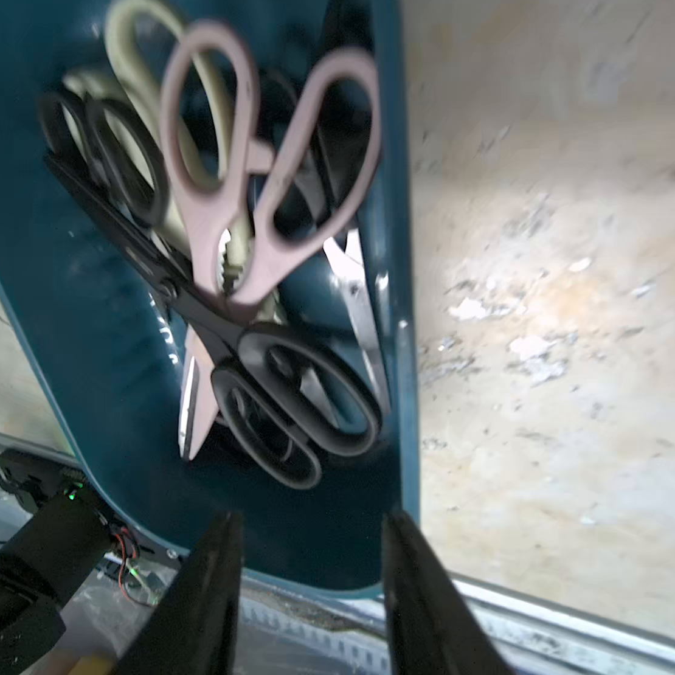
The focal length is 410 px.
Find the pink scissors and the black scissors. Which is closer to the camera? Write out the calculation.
Pink scissors: at (211, 207), depth ~ 14.3 cm
Black scissors: at (256, 351), depth ~ 16.3 cm
Compare the depths: 14.3 < 16.3
Closer: pink scissors
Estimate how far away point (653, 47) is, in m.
0.12
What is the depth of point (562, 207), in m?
0.14
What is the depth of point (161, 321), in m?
0.22
